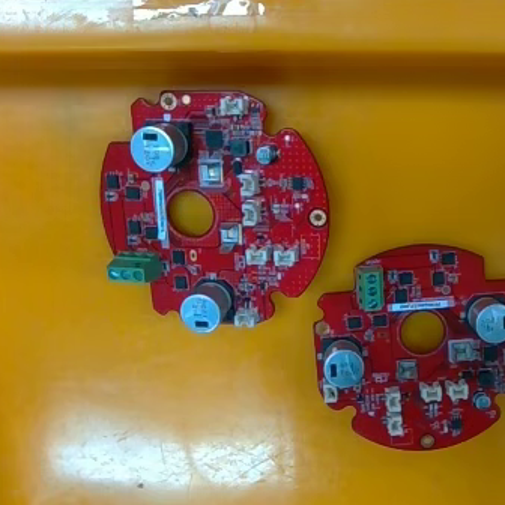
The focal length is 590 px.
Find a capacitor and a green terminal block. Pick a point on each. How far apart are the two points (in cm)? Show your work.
Capacitor: at (154, 149), depth ≈ 20.6 cm
Green terminal block: at (123, 269), depth ≈ 22.5 cm
Gap in the image plane ≈ 4.5 cm
Depth gap = 22.5 - 20.6 = 1.9 cm
Total distance = √(gap in the image plane² + depth gap²) = √(4.5² + 1.9²) = 4.9 cm
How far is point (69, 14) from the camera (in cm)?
15.3
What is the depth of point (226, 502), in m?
0.286
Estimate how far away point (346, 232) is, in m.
0.240
